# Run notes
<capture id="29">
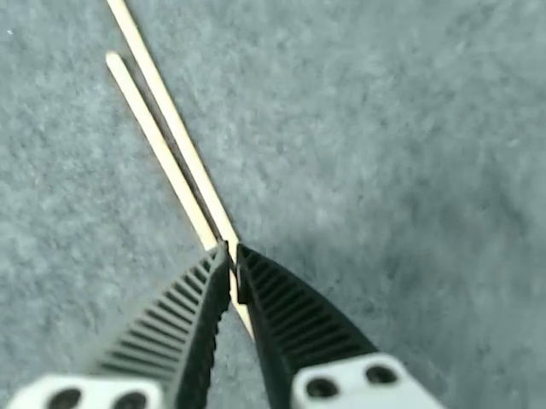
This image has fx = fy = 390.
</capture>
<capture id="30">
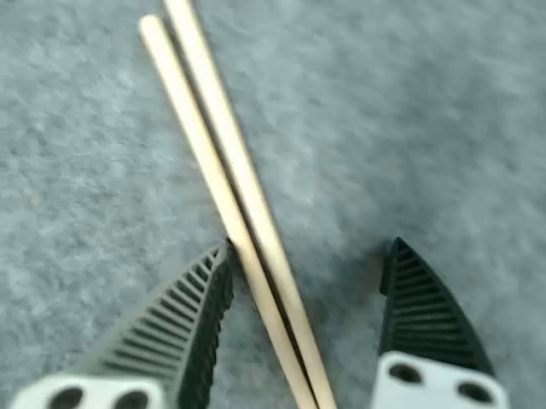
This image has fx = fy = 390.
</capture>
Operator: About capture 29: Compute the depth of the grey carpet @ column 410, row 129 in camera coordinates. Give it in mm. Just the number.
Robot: 144
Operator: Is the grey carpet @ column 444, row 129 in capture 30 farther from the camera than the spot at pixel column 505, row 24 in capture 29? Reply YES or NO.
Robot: NO
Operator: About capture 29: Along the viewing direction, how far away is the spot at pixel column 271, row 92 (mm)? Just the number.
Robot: 145
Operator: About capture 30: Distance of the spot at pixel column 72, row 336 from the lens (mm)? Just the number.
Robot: 116
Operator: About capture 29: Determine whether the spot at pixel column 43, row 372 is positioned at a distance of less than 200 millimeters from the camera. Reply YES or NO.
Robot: YES
